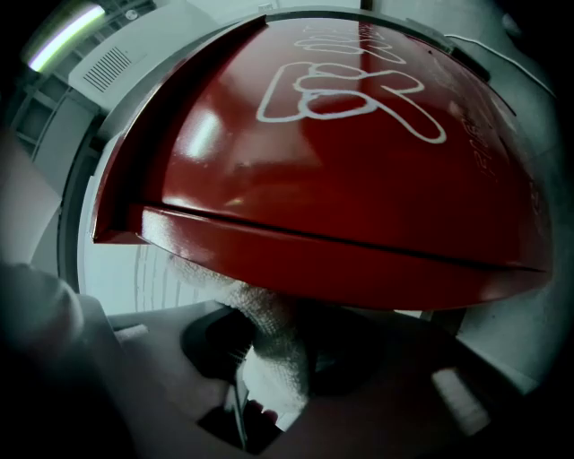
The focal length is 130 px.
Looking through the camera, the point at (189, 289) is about eleven inches away.
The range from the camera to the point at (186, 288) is twelve inches.
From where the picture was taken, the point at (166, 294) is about twelve inches away.
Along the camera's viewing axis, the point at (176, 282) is twelve inches out.
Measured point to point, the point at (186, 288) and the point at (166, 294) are four inches apart.
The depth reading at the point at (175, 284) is twelve inches.
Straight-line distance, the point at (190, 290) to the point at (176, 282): two inches.
